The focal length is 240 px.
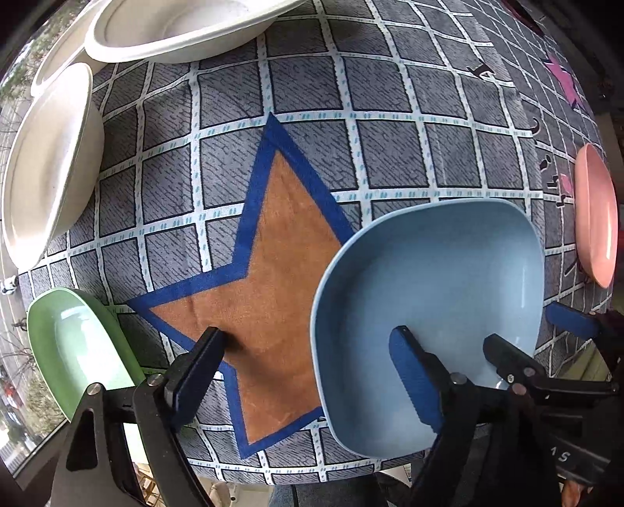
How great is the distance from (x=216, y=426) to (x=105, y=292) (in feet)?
0.390

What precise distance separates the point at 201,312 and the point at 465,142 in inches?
7.23

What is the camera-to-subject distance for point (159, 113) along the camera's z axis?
104 mm

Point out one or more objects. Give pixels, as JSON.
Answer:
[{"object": "pale blue square plate", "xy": [429, 281]}, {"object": "pink plate", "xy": [596, 218]}, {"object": "green plate", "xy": [78, 351]}]

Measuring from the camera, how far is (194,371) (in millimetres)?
78

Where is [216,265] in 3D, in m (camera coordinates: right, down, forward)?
(-0.046, 0.000, 0.117)

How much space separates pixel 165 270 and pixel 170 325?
0.033 metres

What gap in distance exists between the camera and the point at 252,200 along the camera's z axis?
0.371 feet

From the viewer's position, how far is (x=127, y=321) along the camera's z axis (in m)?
0.122

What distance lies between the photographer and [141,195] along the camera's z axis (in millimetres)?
112

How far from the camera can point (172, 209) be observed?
0.370ft

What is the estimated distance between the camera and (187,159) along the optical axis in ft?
0.359

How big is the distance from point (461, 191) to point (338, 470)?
0.690ft

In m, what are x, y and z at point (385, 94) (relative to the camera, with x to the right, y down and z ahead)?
(0.044, -0.097, 0.105)

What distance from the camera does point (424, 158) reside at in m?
0.110
